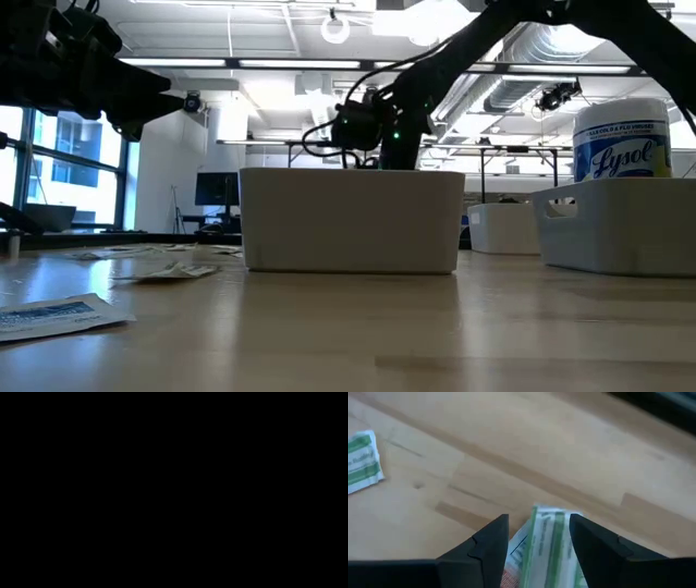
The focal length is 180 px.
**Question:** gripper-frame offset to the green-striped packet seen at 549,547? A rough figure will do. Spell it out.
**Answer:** right one centimetre / down two centimetres / forward zero centimetres

